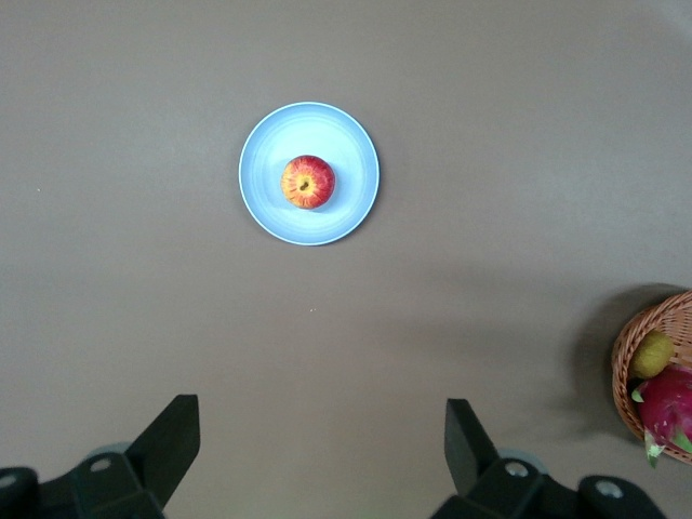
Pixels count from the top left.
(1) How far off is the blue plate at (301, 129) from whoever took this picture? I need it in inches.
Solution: Close to 23.5 in.
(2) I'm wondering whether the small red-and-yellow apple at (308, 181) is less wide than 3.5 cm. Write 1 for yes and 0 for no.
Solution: 0
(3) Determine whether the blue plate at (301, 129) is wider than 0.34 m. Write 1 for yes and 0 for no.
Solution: 0
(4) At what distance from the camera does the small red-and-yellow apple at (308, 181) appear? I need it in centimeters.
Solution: The camera is 55.1 cm from the small red-and-yellow apple at (308, 181).
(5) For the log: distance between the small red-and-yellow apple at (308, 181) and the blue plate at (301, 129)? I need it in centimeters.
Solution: Close to 9.7 cm.
